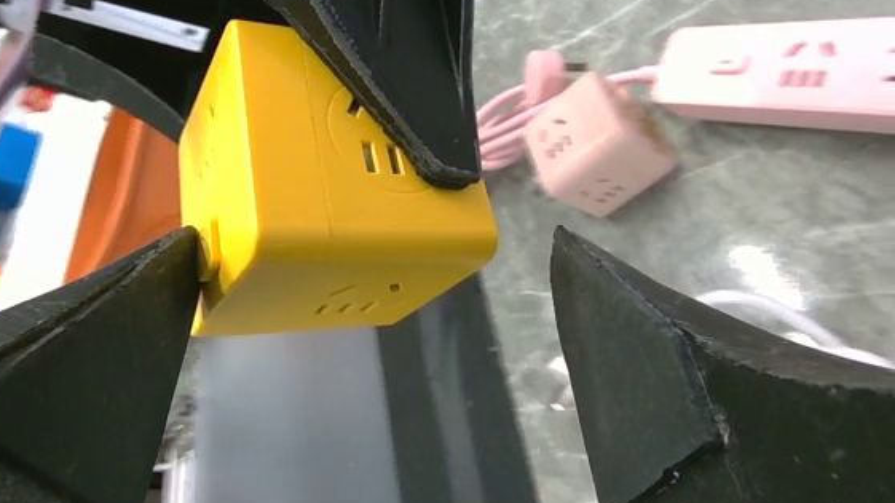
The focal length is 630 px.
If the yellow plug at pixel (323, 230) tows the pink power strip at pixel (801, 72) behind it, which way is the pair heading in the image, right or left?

Left

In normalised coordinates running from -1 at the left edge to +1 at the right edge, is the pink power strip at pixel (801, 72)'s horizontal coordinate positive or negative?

Positive

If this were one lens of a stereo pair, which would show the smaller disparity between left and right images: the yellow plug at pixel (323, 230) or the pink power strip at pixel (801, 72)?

The pink power strip

